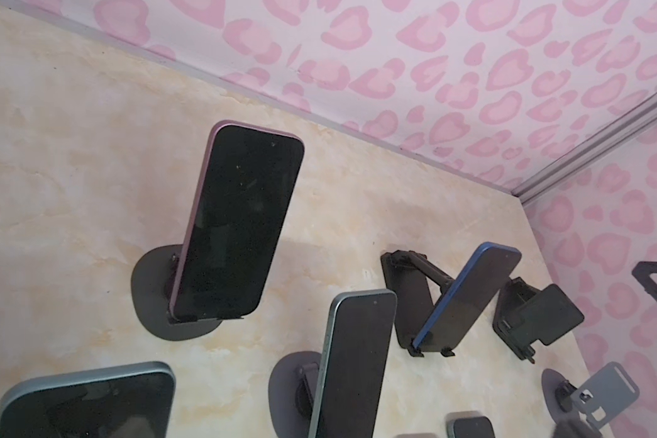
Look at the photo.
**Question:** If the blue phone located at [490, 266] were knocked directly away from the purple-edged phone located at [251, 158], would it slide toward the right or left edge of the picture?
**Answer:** Right

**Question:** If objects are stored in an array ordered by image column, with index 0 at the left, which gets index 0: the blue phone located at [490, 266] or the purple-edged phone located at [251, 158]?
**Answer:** The purple-edged phone

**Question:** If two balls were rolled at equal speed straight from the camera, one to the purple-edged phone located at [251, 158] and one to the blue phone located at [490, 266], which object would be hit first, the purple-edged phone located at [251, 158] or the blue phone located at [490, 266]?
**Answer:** The purple-edged phone

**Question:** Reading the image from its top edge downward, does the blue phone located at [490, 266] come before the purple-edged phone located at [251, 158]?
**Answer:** No

